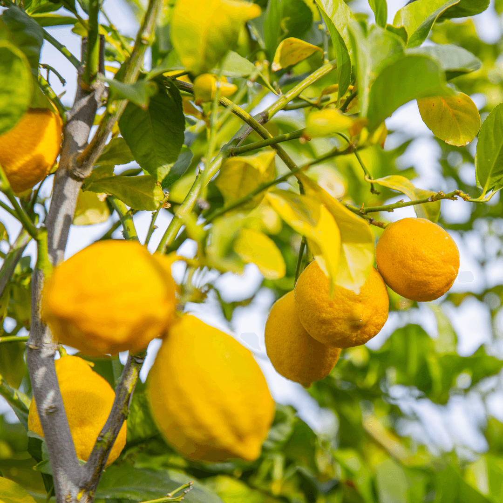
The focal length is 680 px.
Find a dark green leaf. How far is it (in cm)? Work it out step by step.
Location: (155, 132)
Edge pixels: (151, 174), (171, 83)
Span in pixels = sqrt((171 - 151)^2 + (174 - 83)^2) = 93 px
True span ≈ 6.5 cm
Depth = focal length * true span / span in pixels = 680 * 6.5 / 93 = 47.5 cm
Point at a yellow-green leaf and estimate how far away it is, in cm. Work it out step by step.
Location: (349, 239)
Edge pixels: (301, 173), (365, 280)
Span in pixels = sqrt((365 - 301)^2 + (280 - 173)^2) = 125 px
True span ≈ 7.8 cm
Depth = focal length * true span / span in pixels = 680 * 7.8 / 125 = 42.4 cm
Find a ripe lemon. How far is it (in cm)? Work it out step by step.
Location: (208, 394)
Edge pixels: (173, 323), (248, 460)
Span in pixels = sqrt((248 - 173)^2 + (460 - 323)^2) = 156 px
True span ≈ 8.5 cm
Depth = focal length * true span / span in pixels = 680 * 8.5 / 156 = 37.1 cm
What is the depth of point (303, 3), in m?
0.624
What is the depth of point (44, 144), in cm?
43.9
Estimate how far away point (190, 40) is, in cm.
37.6
